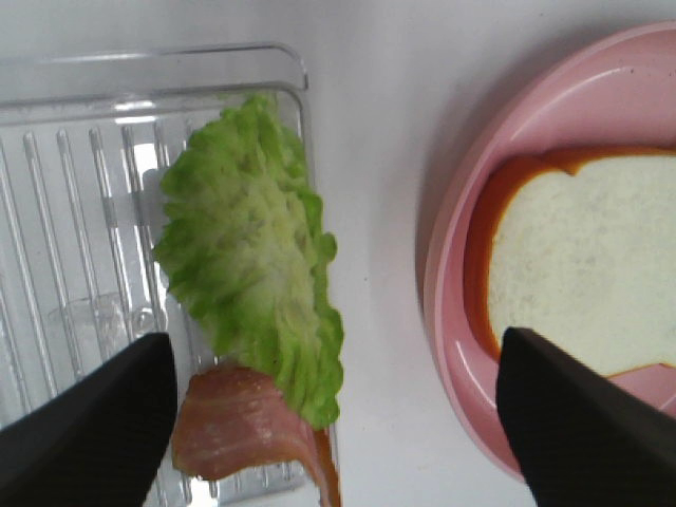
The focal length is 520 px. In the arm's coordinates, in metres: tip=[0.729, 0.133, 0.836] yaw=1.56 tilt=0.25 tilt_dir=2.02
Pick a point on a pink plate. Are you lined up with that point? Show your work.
Pink plate: pixel (611, 94)
Spot straight below the gripper: (317, 329)
Offset right in the picture ~ 0.145 m
Offset up in the picture ~ 0.064 m
Picture right, in the arm's axes = (cos(yaw), sin(yaw)) = (cos(1.56), sin(1.56)) = (0.011, 1.000)
Picture up, in the arm's axes = (-sin(yaw), cos(yaw)) = (-1.000, 0.011)
Move = offset right * picture right + offset up * picture up = 0.145 * (0.011, 1.000) + 0.064 * (-1.000, 0.011) = (-0.062, 0.146) m
Goal = tip + move = (0.729, 0.133) + (-0.062, 0.146) = (0.667, 0.279) m
Distance to move = sqrt((-0.062)**2 + 0.146**2) = 0.159 m
Lined up (within 0.02 m)? 0.159 >= 0.02, so no
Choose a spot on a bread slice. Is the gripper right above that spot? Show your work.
Bread slice: pixel (571, 248)
Spot straight below the gripper: (317, 329)
Offset right in the picture ~ 0.121 m
Offset up in the picture ~ 0.001 m
Picture right, in the arm's axes = (cos(yaw), sin(yaw)) = (cos(1.56), sin(1.56)) = (0.011, 1.000)
Picture up, in the arm's axes = (-sin(yaw), cos(yaw)) = (-1.000, 0.011)
Move = offset right * picture right + offset up * picture up = 0.121 * (0.011, 1.000) + 0.001 * (-1.000, 0.011) = (0.000, 0.121) m
Goal = tip + move = (0.729, 0.133) + (0.000, 0.121) = (0.729, 0.254) m
Distance to move = sqrt(0.000**2 + 0.121**2) = 0.121 m
Lined up (within 0.02 m)? 0.121 >= 0.02, so no
